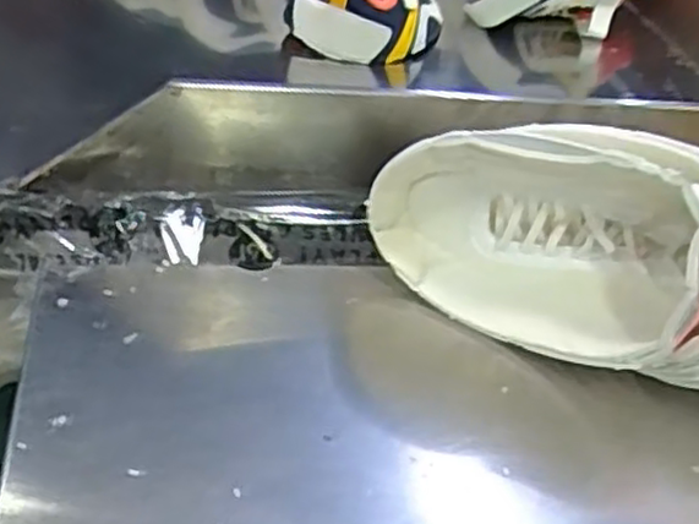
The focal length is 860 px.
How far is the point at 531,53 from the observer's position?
3.524 ft

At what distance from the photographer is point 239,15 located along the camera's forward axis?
3.597 ft

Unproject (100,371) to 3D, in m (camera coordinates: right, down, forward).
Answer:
(-0.147, 0.065, 0.521)

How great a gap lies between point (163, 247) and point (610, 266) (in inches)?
12.25

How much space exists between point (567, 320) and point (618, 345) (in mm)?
43

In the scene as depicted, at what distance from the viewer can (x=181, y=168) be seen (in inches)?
24.54

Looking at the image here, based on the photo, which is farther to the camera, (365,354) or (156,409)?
(365,354)

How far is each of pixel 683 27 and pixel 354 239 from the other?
79.4cm

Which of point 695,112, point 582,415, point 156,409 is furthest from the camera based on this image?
point 695,112

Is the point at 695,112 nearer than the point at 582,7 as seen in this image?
Yes

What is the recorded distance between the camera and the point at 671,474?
54.0 centimetres

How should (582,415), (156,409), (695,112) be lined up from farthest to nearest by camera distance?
(695,112) > (582,415) > (156,409)

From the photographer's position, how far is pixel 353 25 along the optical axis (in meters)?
0.842

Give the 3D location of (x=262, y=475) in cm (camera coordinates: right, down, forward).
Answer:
(-4.6, 11.3, 46.1)

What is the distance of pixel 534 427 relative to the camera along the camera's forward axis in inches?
22.33

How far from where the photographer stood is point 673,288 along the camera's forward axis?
22.67 inches

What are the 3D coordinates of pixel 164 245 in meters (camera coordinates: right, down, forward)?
(-0.130, -0.012, 0.618)

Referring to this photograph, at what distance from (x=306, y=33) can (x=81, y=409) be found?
19.87 inches

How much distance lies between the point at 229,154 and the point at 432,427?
239mm

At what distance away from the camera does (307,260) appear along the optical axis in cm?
61.9

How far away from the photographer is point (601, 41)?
3.451 ft

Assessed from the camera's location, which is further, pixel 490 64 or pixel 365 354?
pixel 490 64

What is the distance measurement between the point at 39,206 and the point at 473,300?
1.011ft
